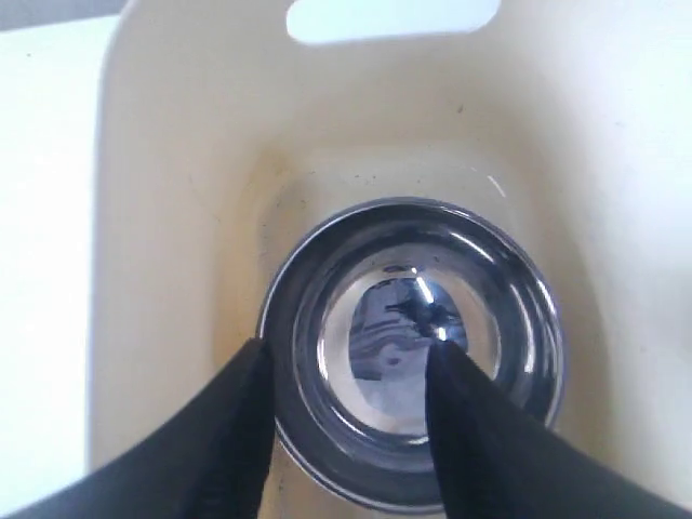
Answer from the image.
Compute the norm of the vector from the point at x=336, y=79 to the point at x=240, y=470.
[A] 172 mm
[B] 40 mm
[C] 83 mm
A
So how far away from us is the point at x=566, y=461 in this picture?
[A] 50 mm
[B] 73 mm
B
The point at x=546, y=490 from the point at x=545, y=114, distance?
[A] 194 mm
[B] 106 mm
A
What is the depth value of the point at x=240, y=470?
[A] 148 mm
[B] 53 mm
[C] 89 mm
C
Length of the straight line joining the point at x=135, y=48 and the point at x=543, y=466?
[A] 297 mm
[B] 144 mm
B
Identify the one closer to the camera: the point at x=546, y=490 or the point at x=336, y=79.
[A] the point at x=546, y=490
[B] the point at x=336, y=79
A
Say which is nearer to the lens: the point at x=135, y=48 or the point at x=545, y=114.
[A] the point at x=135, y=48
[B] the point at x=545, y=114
A
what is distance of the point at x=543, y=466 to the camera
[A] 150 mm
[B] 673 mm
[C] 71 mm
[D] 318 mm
C
